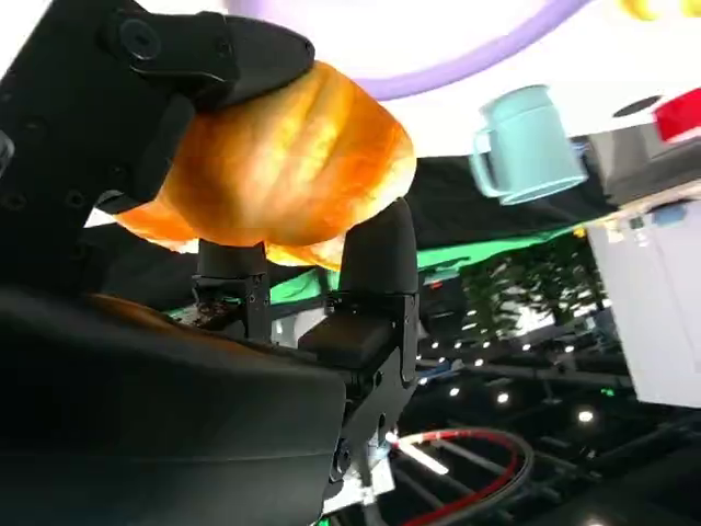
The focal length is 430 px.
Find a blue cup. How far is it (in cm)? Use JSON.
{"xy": [537, 164], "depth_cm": 38.9}
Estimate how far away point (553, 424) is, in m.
4.31
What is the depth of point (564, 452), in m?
4.19
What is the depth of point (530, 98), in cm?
39.8
